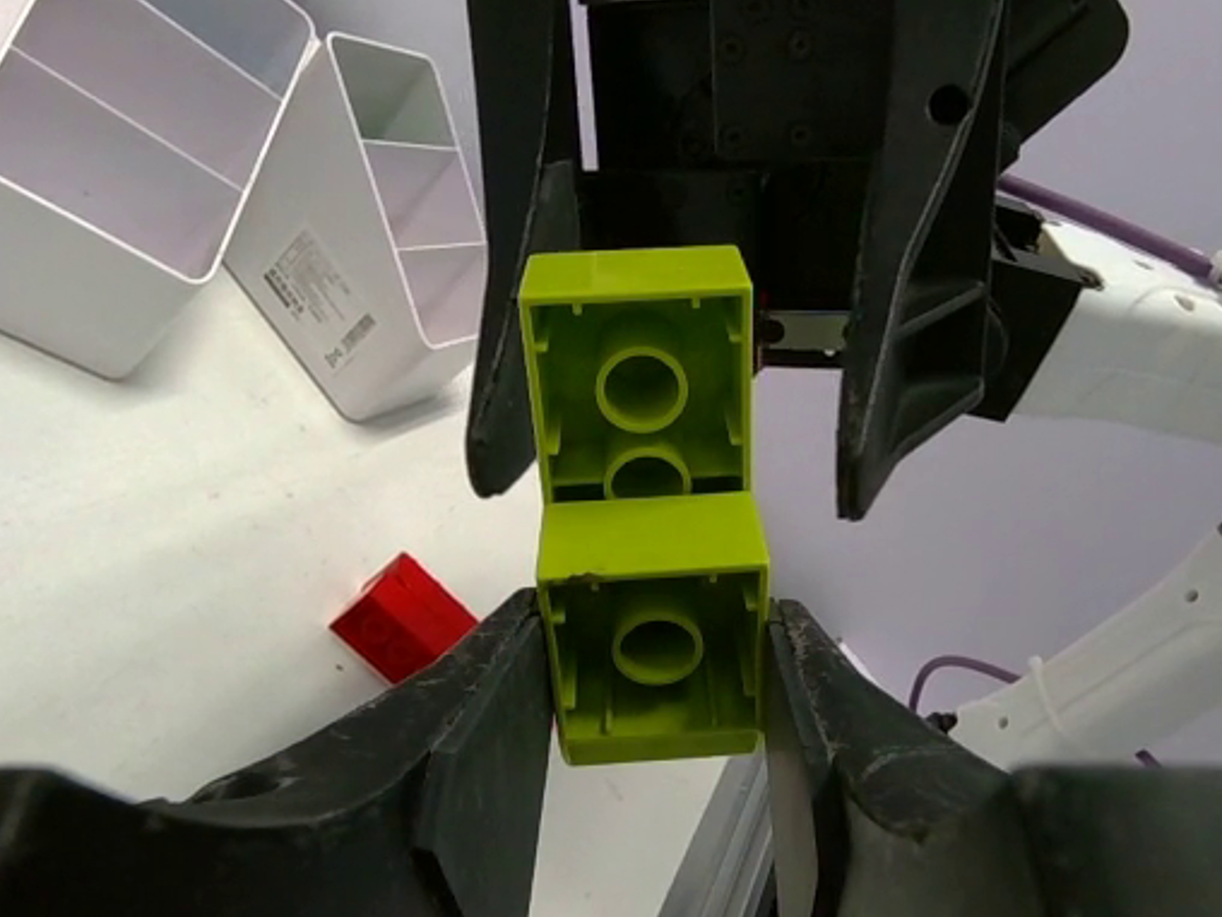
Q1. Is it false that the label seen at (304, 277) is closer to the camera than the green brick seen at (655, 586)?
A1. yes

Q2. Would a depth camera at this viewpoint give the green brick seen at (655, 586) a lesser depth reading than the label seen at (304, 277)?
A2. yes

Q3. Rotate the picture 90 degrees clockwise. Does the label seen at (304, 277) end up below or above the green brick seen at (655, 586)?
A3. above

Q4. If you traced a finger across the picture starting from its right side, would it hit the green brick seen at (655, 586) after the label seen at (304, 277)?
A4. no

